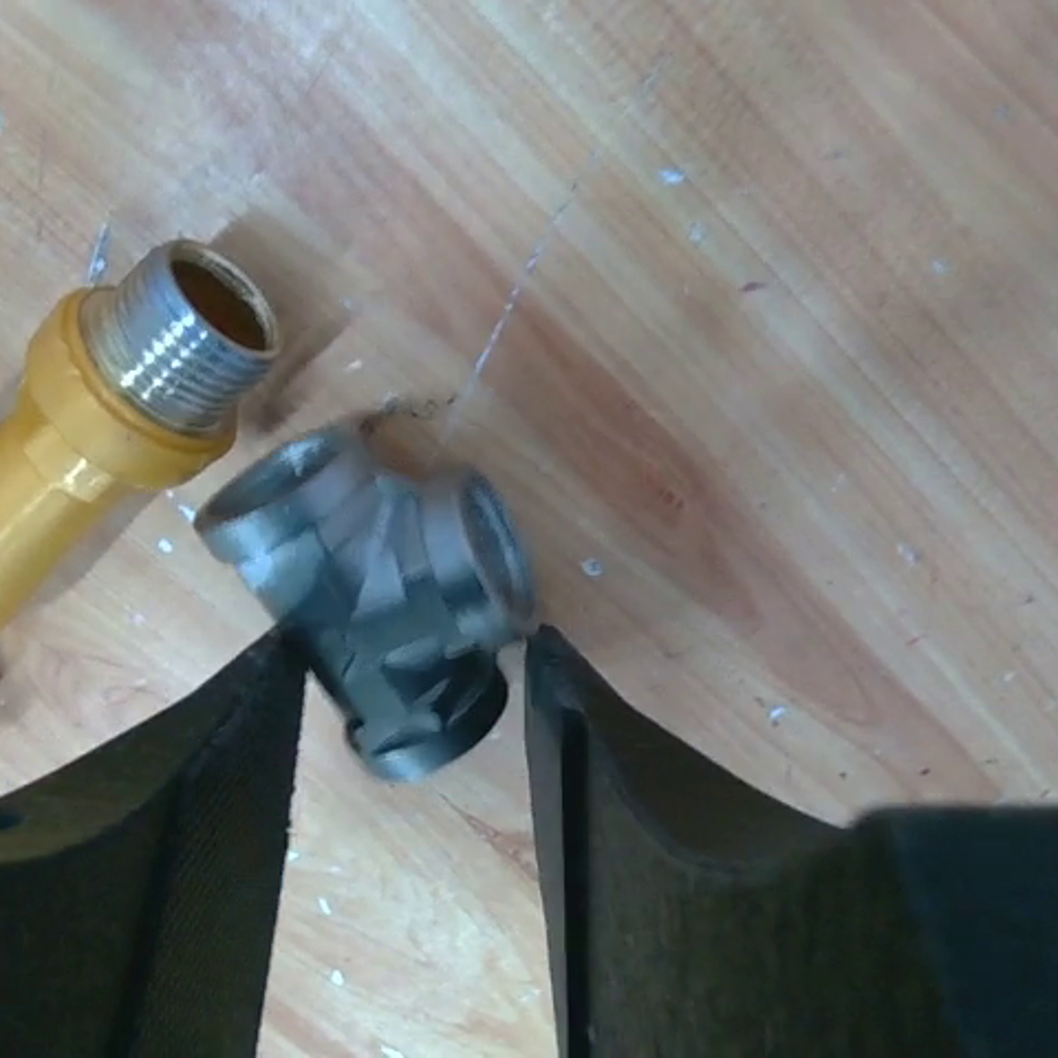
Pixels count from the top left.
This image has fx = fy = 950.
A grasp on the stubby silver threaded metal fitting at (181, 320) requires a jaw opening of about 22 millimetres.
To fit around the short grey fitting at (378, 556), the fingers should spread 34 millimetres.
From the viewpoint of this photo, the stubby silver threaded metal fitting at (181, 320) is 110 millimetres away.
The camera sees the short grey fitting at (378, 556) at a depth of 122 millimetres.
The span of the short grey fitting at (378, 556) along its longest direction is 48 millimetres.
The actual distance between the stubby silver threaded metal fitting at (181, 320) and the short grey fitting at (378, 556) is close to 37 millimetres.
